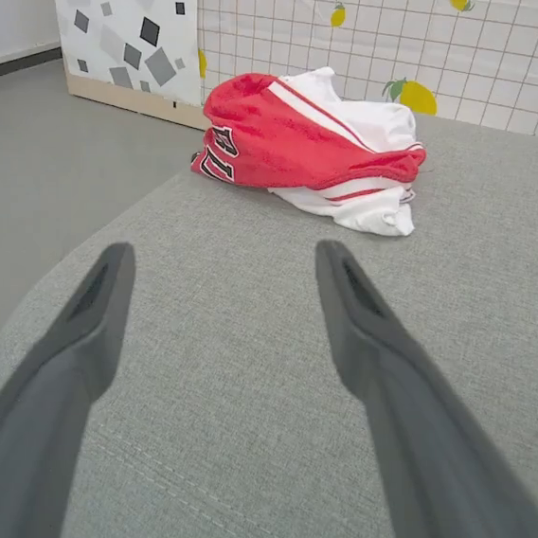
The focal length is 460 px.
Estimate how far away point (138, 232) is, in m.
0.36
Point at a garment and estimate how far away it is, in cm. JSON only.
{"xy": [307, 147], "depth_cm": 35.6}
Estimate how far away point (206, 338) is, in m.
0.27
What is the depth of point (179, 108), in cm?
136.2
